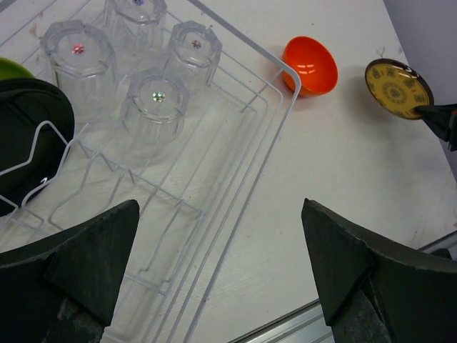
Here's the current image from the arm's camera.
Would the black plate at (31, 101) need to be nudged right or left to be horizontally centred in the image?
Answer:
right
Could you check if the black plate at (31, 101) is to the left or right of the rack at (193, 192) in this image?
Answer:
left
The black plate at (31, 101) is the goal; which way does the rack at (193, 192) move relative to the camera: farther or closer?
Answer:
closer
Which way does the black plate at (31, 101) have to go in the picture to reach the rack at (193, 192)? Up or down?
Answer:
down
